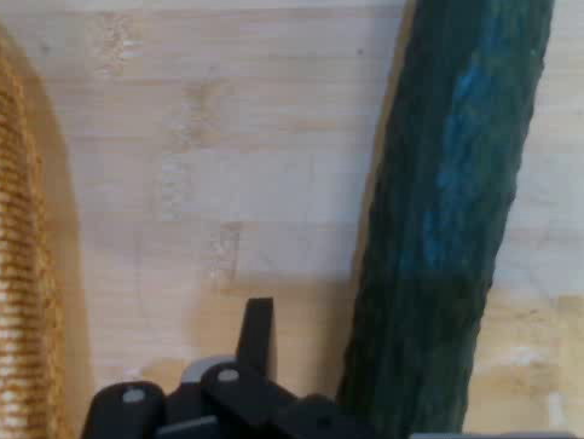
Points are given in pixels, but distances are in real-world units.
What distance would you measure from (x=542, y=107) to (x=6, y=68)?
0.157 metres

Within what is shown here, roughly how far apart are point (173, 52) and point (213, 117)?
28 millimetres

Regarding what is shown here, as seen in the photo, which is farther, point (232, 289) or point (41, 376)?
point (232, 289)

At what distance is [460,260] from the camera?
0.633ft

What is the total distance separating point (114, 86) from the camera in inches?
9.93

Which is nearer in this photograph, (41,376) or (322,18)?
(41,376)

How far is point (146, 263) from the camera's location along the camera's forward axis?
24.2cm

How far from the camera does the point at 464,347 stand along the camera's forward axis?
19.7 centimetres

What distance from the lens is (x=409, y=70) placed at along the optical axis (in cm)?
20.8

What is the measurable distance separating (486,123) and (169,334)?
11.8 cm

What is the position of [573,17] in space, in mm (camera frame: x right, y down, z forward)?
(89, -64, 230)

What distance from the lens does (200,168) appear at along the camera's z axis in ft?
0.799

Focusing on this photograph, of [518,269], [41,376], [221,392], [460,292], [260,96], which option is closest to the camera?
[221,392]

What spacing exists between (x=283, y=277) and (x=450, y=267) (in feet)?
0.200

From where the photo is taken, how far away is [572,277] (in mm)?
220

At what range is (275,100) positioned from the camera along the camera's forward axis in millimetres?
243

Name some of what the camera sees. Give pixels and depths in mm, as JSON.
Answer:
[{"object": "cucumber", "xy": [467, 144], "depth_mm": 193}]

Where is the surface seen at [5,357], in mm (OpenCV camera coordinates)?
(-62, 30, 162)
